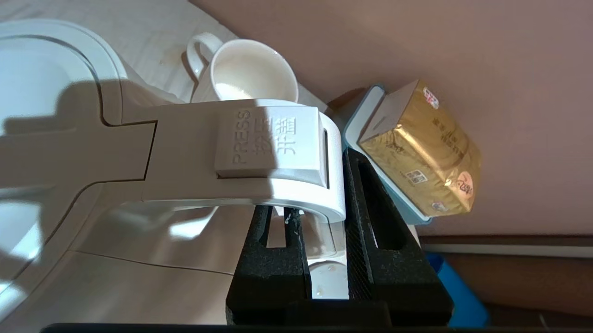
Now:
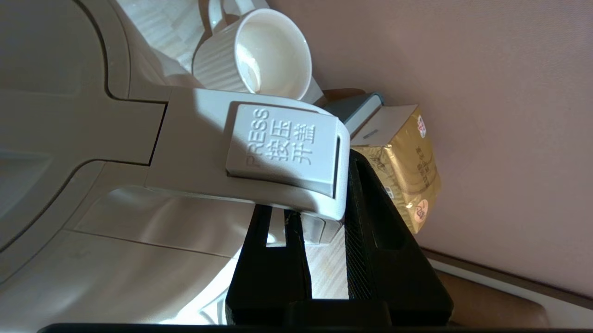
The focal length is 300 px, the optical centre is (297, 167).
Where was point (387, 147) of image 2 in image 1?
[397, 127]
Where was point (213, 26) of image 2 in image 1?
[197, 74]
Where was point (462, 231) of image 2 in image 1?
[534, 199]
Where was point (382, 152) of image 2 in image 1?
[395, 134]
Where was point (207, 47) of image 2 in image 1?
[198, 94]
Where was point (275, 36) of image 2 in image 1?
[254, 63]
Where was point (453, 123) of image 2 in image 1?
[466, 84]
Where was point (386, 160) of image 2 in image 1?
[401, 142]
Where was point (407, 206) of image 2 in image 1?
[446, 184]
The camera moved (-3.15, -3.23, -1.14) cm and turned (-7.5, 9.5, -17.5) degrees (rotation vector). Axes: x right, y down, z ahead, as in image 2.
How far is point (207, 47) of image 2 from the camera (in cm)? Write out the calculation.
Match in image 1: (198, 94)
Lens distortion: small
Corrected for the turn = (198, 94) rotated by (7.5, -9.5, 17.5) degrees = (170, 6)
Shift in y = 6 - 47 = -41 px
Pixels from centre = 6 - 167 = -161 px
Depth = (focal length * move down - pixels from centre * move ahead) / shift = (300 * (-3.23) - (-161) * (-1.14)) / (-41) = (-969 - 183.54) / (-41) = -1152.54 / (-41) = 28.1 cm
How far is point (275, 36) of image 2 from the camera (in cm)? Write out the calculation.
Match in image 1: (254, 63)
Lens distortion: small
Corrected for the turn = (254, 63) rotated by (7.5, -9.5, 17.5) degrees = (241, -4)
Shift in y = -4 - 36 = -40 px
Pixels from centre = -4 - 167 = -171 px
Depth = (focal length * move down - pixels from centre * move ahead) / shift = (300 * (-3.23) - (-171) * (-1.14)) / (-40) = (-969 - 194.94) / (-40) = -1163.94 / (-40) = 29.1 cm
